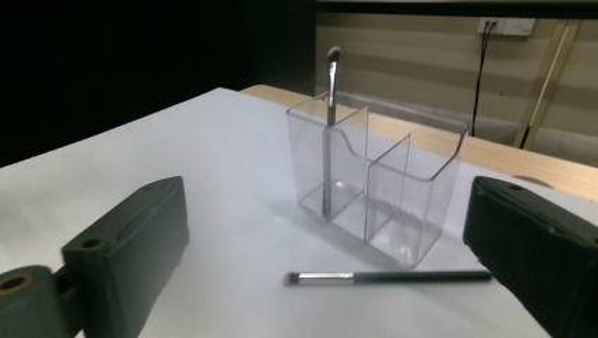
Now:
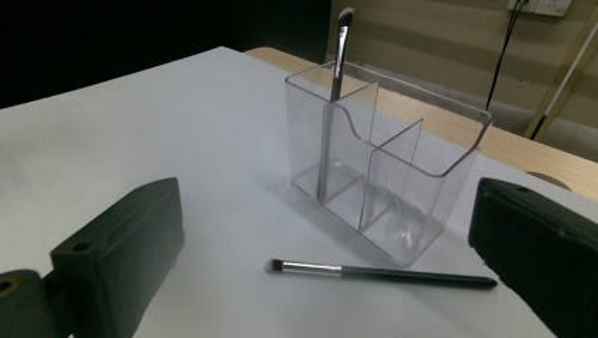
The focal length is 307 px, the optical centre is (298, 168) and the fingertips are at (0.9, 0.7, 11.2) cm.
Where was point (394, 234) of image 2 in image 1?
[397, 240]
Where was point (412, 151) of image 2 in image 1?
[404, 162]
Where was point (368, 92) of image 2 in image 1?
[359, 116]
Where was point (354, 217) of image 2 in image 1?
[359, 229]
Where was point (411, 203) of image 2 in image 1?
[408, 211]
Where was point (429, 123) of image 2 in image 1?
[416, 139]
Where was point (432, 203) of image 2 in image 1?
[425, 206]
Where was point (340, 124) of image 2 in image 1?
[338, 146]
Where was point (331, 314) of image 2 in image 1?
[348, 316]
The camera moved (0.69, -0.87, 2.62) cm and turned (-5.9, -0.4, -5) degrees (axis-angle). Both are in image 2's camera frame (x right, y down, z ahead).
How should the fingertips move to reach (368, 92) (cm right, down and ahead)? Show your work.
Same point in image 1: (359, 116)
Lens distortion: small
Corrected for the turn = (359, 116) rotated by (5.9, 0.4, 5) degrees = (368, 89)
Shift in y = 89 - 92 = -3 px, too small to triangulate
Depth ≈ 22.4 cm
Right of the camera = (x - centre x) * depth / focal length = (368 - 298) * 22.4 / 307 = 5.1 cm
Down from the camera = (y - centre y) * depth / focal length = (92 - 168) * 22.4 / 307 = -5.5 cm
Offset = (right, down, depth) - fingertips = (5.1, -5.5, 22.4) - (0.9, 0.7, 11.2) = (4.2, -6.2, 11.2) cm
Between the fingers? no
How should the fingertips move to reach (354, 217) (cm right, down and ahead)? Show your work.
Same point in image 1: (359, 229)
Lens distortion: small
Corrected for the turn = (359, 229) rotated by (5.9, 0.4, 5) degrees = (356, 202)
Shift in y = 202 - 217 = -15 px
Pixels from centre = 202 - 168 = 34 px
Depth = (focal length * move down - pixels from centre * move ahead) / shift = (307 * (-0.87) - 34 * 2.62) / (-15) = (-267.09 - 89.08) / (-15) = -356.17 / (-15) = 23.7 cm
Right of the camera = (x - centre x) * depth / focal length = (354 - 298) * 23.7 / 307 = 4.3 cm
Down from the camera = (y - centre y) * depth / focal length = (217 - 168) * 23.7 / 307 = 3.8 cm
Offset = (right, down, depth) - fingertips = (4.3, 3.8, 23.7) - (0.9, 0.7, 11.2) = (3.4, 3.1, 12.5) cm
Between the fingers? no
